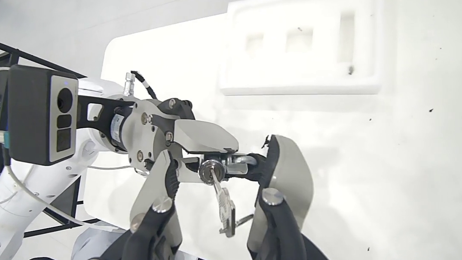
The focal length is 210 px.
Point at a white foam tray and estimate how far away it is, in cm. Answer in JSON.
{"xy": [365, 41], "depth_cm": 34.4}
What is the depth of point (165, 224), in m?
0.083
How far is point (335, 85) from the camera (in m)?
0.357
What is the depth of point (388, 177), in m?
0.342
